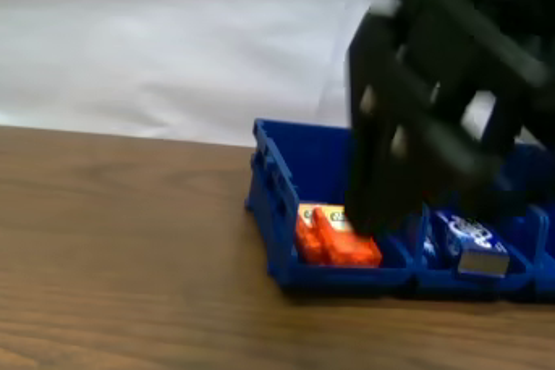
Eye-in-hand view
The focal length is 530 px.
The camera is 246 mm above the table.
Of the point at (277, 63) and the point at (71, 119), the point at (71, 119) is lower.
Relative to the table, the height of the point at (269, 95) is 73 mm.
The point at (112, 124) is 20 mm above the table.
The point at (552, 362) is 0 mm above the table.
